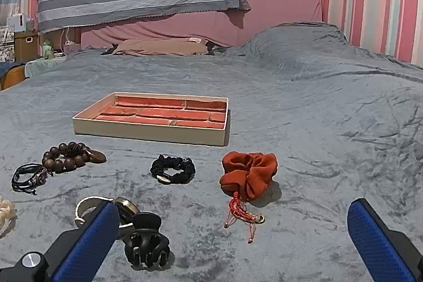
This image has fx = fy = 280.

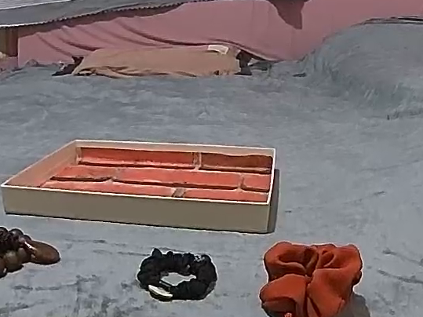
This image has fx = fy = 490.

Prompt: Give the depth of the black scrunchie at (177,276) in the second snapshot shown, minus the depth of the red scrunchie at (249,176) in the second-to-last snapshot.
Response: 7.0cm.

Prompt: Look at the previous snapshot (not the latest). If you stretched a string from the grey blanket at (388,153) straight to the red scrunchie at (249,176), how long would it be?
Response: Approximately 29.3cm.

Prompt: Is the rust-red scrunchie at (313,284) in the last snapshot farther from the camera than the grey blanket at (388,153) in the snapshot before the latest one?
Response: No.

